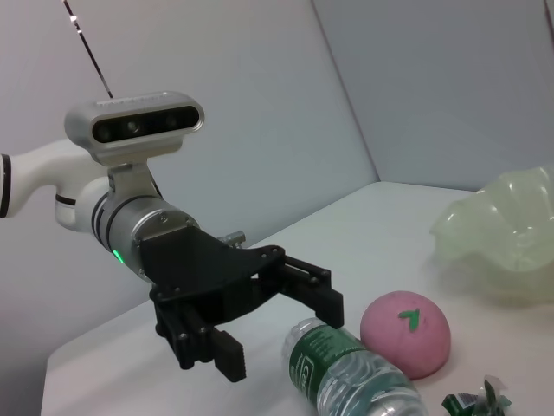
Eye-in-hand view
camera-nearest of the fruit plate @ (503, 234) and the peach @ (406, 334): peach
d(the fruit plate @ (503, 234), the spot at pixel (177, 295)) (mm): 376
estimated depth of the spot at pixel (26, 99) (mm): 759
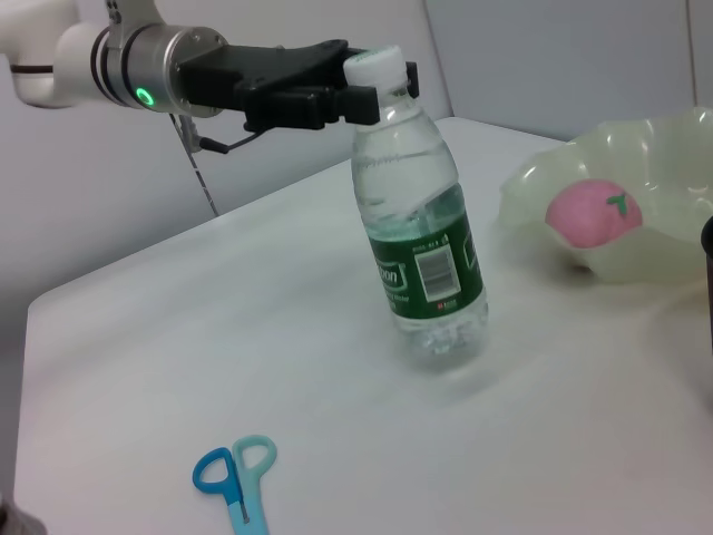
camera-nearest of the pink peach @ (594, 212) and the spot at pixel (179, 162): pink peach @ (594, 212)
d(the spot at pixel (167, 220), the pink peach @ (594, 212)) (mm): 595
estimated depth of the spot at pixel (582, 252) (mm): 457
